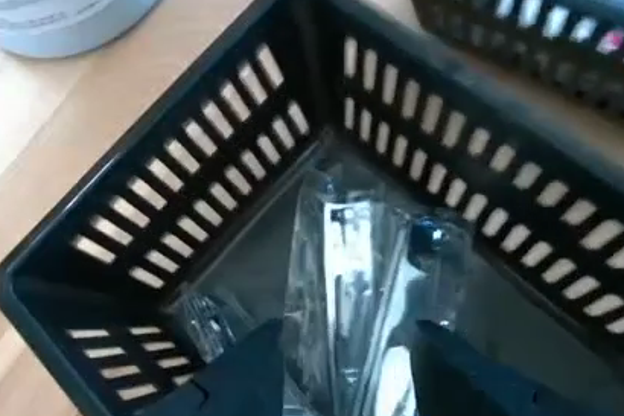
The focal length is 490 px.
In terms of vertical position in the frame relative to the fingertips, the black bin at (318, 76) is further up.
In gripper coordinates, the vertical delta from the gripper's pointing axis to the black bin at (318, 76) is 5.5 centimeters up.
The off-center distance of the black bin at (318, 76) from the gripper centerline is 0.5 centimeters left.
